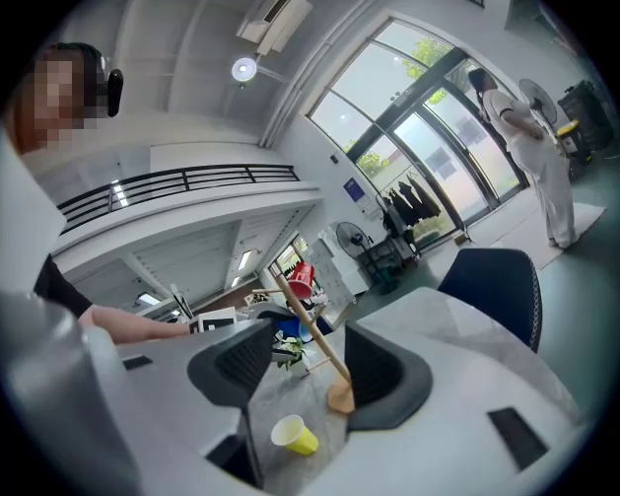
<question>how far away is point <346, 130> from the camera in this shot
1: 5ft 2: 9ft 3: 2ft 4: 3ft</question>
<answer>2</answer>
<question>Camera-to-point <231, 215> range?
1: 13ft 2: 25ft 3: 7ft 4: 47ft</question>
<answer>3</answer>
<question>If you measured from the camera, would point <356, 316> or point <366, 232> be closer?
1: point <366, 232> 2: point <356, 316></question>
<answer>2</answer>
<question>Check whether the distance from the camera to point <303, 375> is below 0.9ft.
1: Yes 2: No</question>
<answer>2</answer>
